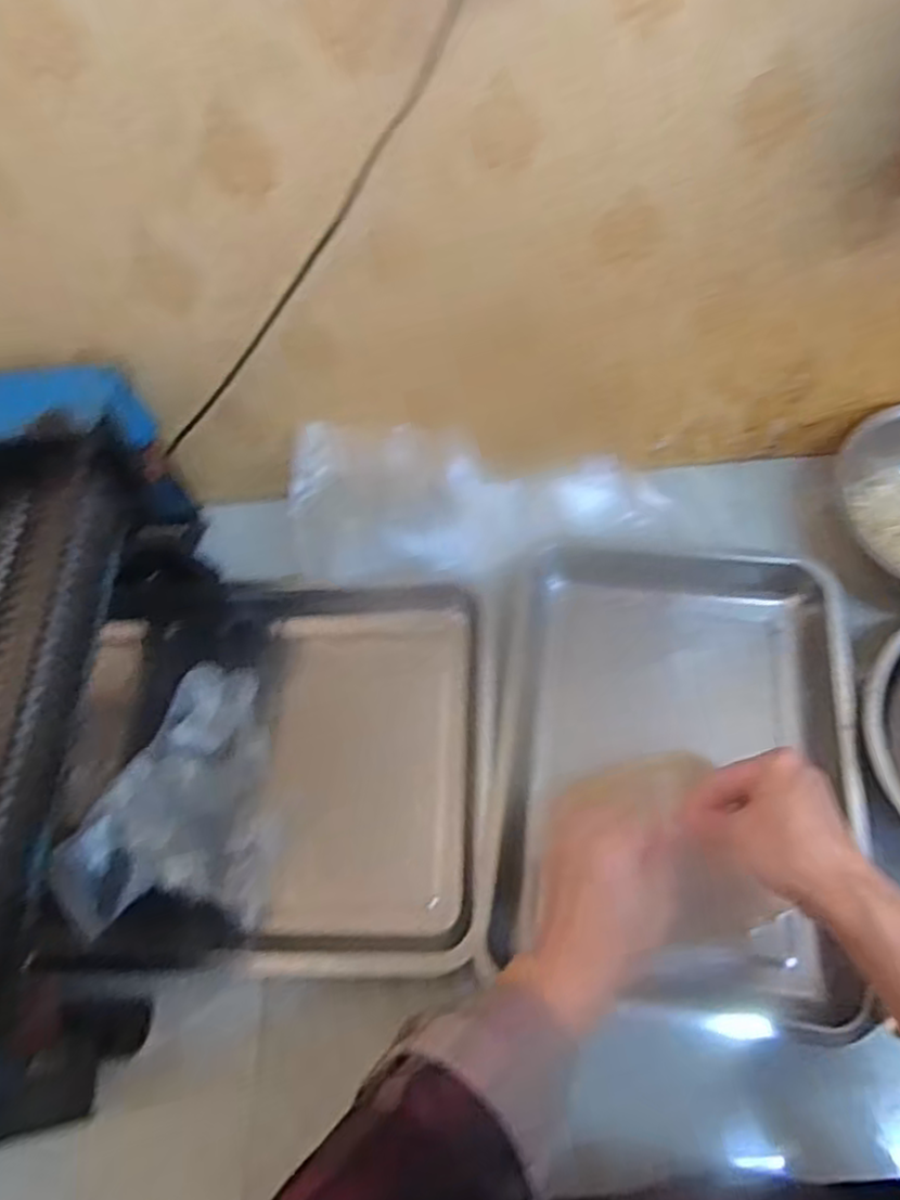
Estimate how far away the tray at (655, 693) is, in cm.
66.9
